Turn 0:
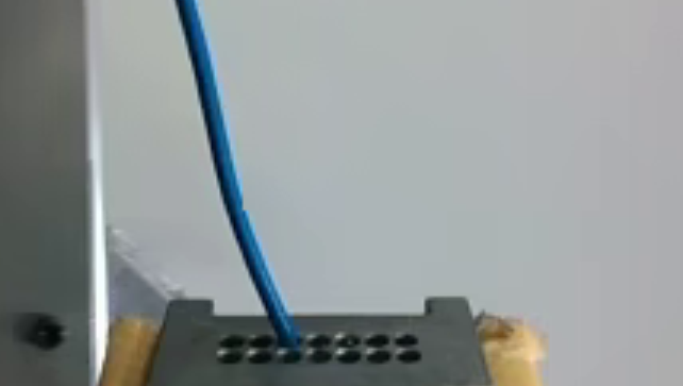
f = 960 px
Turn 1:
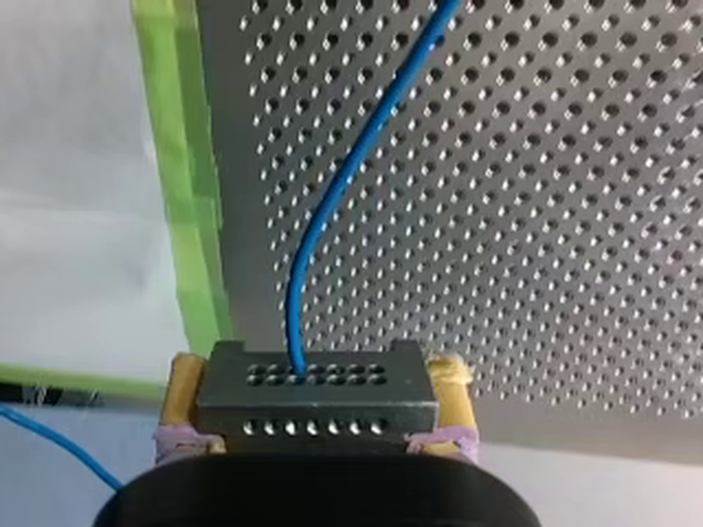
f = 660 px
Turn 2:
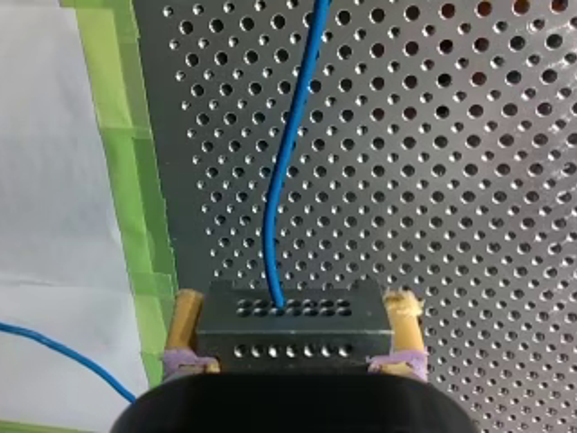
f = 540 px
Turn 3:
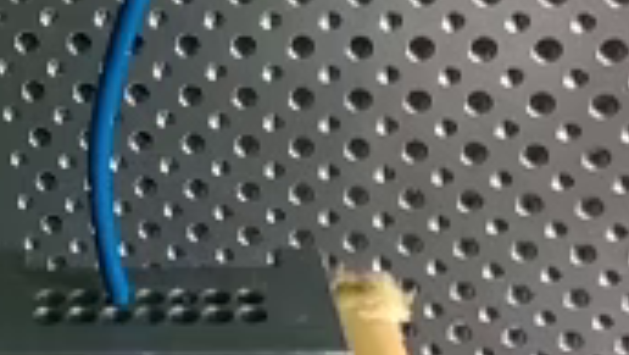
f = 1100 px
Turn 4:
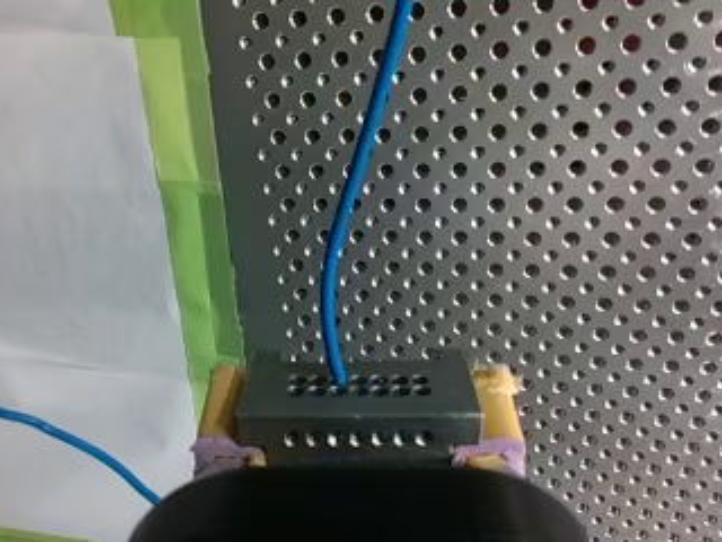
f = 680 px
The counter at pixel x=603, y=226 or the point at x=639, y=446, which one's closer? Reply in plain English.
the counter at pixel x=603, y=226
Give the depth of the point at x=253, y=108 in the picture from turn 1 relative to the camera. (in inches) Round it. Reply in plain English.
Estimated at 17 inches.
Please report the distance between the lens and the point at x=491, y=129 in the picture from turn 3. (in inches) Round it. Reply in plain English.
About 16 inches from the camera.
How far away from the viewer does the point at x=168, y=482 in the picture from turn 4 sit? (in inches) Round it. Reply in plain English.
Around 21 inches.
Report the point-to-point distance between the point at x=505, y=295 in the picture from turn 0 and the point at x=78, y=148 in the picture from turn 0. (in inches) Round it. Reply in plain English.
They're about 7 inches apart.
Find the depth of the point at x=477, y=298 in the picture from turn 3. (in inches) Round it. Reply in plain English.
Depth: 17 inches.
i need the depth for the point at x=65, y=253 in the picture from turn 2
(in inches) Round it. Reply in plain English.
About 18 inches.
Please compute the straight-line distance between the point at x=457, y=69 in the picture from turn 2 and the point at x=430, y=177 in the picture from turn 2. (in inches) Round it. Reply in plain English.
Straight line: 3 inches.
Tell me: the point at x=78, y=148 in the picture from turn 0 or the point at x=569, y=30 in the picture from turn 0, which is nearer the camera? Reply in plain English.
The point at x=78, y=148 in the picture from turn 0 is closer to the camera.
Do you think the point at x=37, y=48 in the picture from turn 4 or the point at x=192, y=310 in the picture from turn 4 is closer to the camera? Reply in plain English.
It looks like the point at x=37, y=48 in the picture from turn 4 is nearer.
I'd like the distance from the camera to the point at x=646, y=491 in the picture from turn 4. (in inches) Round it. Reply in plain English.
Depth: 18 inches.
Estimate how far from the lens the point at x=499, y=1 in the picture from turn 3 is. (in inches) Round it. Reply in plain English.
Looks like 15 inches.
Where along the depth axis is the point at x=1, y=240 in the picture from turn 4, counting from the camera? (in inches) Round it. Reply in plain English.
19 inches.
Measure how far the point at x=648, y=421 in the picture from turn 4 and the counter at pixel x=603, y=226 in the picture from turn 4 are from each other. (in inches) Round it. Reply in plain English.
I get 5 inches.
